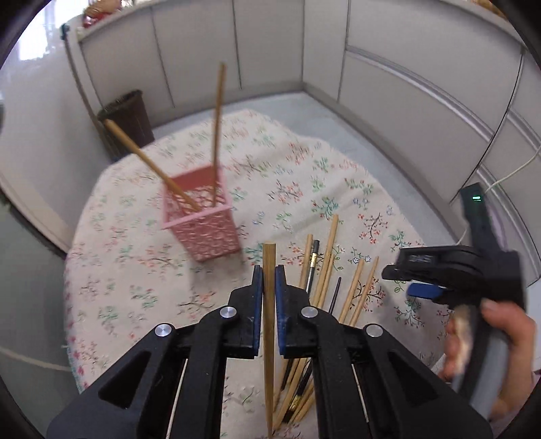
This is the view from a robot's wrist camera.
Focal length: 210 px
**how far apart the spot at pixel x=293, y=169 and the worktop at x=135, y=304**
Approximately 13.6 inches.

**Kindly provide the distance between the spot at pixel x=125, y=93 and the spot at pixel x=155, y=335.**
My estimate is 48.7 inches.

**Is the spot at pixel x=311, y=224 or is the spot at pixel x=125, y=93 the farther one from the camera?**
The spot at pixel x=125, y=93 is further.

**Which one is closer to the lens, the spot at pixel x=293, y=169 or the spot at pixel x=405, y=322, in this image?**
The spot at pixel x=405, y=322, it seems.

**Tell me which of the spot at pixel x=375, y=94 and the worktop at x=135, y=304 is more distant from the lens.**
The spot at pixel x=375, y=94, by depth.

